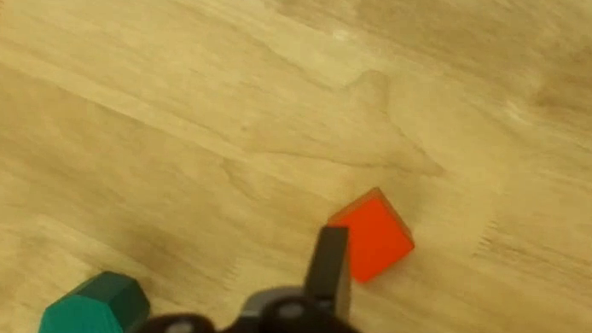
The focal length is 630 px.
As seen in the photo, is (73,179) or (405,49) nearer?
(405,49)

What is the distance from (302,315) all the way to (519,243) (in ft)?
0.766

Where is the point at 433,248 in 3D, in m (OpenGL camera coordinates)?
(0.072, -0.043, -0.322)

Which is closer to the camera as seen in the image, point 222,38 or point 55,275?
point 222,38

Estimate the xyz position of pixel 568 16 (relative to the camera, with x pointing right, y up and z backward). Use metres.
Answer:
(0.136, 0.076, -0.298)

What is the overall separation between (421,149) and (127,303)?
0.538 feet

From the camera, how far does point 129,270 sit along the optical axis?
0.343 metres

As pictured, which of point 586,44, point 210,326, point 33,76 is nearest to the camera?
point 210,326

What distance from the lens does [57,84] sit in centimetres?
33.4

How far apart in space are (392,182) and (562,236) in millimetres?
95

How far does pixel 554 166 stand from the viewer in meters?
0.308

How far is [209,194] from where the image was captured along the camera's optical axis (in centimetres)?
33.2

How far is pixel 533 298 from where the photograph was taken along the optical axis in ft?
1.046

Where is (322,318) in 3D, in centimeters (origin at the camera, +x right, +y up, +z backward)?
(0.5, -2.7, -11.3)

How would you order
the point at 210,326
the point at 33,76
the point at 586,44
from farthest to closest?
the point at 33,76 → the point at 586,44 → the point at 210,326

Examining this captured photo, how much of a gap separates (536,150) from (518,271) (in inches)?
2.58

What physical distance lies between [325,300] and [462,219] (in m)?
0.210

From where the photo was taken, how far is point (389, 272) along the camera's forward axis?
0.326 meters

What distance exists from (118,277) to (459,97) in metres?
0.196

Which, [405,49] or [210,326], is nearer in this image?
[210,326]

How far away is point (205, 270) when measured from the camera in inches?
13.31

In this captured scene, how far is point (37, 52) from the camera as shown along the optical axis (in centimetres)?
33.3

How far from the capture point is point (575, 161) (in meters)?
0.307
